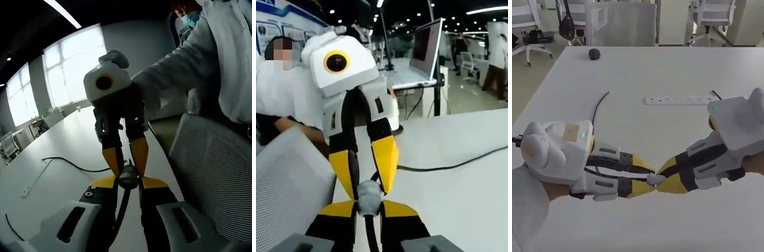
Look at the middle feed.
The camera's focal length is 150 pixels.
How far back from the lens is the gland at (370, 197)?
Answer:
10.3cm
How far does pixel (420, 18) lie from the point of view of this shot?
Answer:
412.0cm
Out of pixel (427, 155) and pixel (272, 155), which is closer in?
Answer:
Pixel (272, 155)
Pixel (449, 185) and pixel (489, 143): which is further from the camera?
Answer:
Pixel (489, 143)
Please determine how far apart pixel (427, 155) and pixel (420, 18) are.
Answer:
545.7cm
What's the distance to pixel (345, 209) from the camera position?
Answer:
8.5cm
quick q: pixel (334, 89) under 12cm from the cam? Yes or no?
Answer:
No
